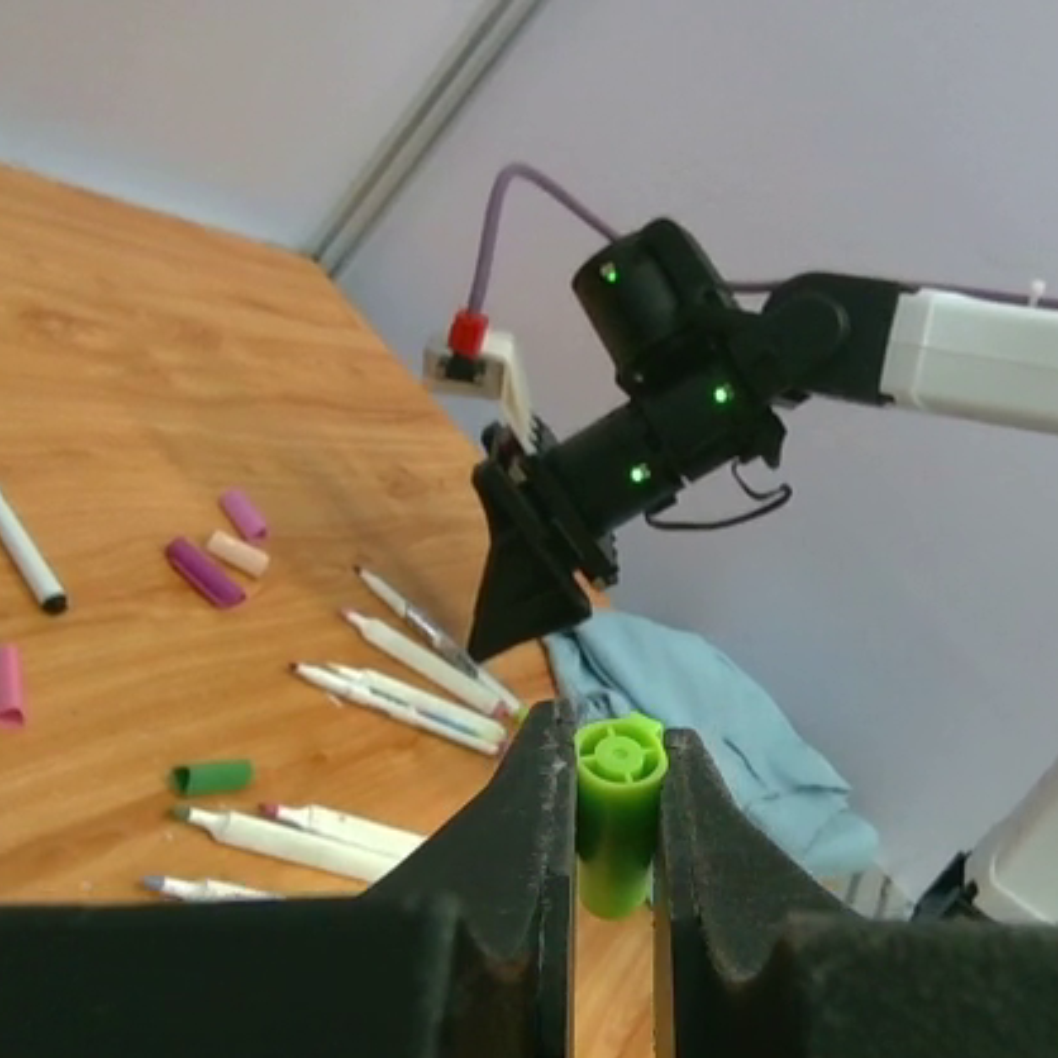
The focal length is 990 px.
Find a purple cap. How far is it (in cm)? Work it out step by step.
Pixel: (186, 555)
Endpoints: (172, 541), (234, 604)
Apparent size = √((234 − 172)² + (604 − 541)²) = 88 px
Physical size ≈ 4.2 cm
Depth = focal length × physical size ÷ apparent size = 990 × 4.2 ÷ 88 = 47.2 cm
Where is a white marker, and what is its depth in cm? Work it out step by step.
Pixel: (375, 631)
Endpoints: (345, 614), (500, 710)
Apparent size = √((500 − 345)² + (710 − 614)²) = 182 px
Physical size ≈ 10.3 cm
Depth = focal length × physical size ÷ apparent size = 990 × 10.3 ÷ 182 = 56.0 cm
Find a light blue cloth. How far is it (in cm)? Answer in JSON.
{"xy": [618, 664], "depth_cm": 68.3}
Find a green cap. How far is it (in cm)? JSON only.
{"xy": [618, 753], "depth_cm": 12.4}
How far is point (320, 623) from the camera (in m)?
0.522
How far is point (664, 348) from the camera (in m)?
0.512
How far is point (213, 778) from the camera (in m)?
0.386
